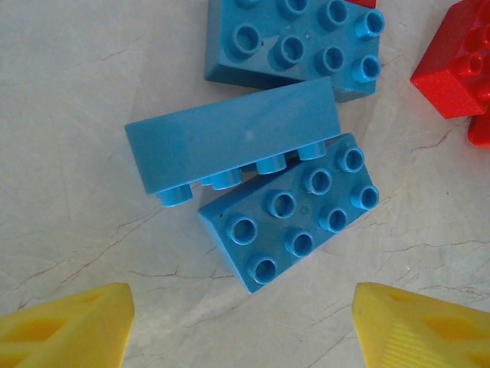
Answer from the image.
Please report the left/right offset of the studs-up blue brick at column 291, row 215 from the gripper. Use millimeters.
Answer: Right 17 mm.
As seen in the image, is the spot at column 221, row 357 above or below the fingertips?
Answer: Below.
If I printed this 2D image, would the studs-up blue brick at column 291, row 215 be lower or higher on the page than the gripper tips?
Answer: Higher.
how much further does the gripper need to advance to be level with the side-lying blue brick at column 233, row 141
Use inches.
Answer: Approximately 0.5 in.
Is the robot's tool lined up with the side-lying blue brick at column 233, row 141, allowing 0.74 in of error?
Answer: No.
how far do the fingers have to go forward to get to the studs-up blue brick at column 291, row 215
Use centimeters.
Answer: Approximately 2.2 cm.
